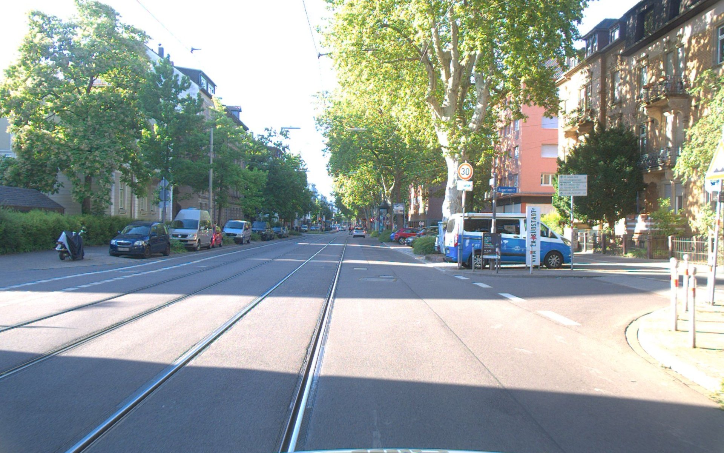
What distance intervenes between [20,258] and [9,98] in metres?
13.3

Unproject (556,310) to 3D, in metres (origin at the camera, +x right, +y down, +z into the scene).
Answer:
(3.47, 1.55, 11.21)

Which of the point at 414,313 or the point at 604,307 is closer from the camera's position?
the point at 414,313

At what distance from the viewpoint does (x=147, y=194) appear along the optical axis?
40.7m

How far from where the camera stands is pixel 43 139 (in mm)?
31431

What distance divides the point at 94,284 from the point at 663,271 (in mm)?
17847

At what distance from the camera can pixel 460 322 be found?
9651 mm

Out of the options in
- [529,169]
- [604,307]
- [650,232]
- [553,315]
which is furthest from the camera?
[529,169]

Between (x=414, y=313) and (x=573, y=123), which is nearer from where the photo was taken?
(x=414, y=313)

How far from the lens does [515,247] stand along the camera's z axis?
2315cm

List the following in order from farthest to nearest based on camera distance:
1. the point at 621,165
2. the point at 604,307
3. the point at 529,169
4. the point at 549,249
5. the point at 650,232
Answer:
the point at 529,169
the point at 621,165
the point at 650,232
the point at 549,249
the point at 604,307

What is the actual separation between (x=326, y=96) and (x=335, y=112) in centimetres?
304

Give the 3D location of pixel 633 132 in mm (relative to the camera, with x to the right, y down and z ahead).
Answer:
(16473, -5313, 37736)

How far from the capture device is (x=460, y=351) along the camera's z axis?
7546 mm

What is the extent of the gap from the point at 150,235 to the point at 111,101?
1119 cm

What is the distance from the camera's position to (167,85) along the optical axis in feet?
109

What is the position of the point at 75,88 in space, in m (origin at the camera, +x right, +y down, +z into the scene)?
(-18.04, -7.92, 37.56)

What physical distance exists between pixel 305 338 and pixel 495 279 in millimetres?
10925

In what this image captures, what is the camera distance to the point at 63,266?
2279 cm

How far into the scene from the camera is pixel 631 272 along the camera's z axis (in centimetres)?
2030

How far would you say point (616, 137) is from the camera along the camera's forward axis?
3579 centimetres

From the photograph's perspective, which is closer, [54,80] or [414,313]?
[414,313]

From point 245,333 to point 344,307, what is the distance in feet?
10.6
